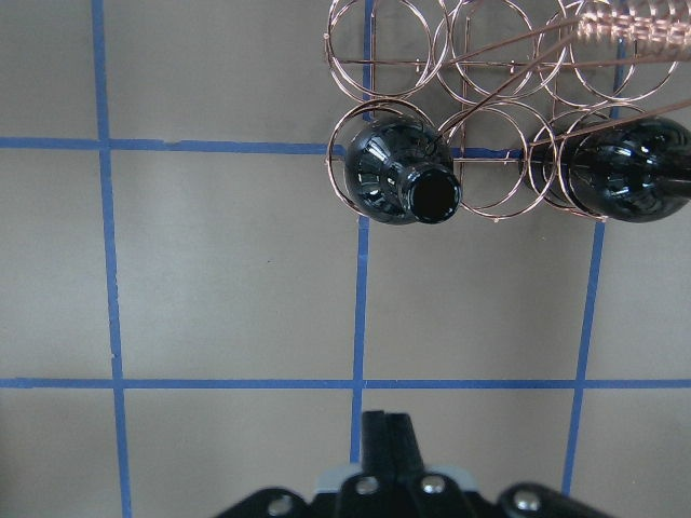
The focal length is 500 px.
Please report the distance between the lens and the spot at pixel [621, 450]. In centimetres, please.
54.9 centimetres.
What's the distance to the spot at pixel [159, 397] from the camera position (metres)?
0.508 metres.
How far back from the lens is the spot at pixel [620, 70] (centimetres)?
46.3 centimetres.
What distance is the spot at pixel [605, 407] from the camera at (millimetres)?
538 millimetres.
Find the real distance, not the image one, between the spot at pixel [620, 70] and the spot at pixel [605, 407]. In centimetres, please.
34.3 centimetres.
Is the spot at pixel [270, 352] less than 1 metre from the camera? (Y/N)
Y.
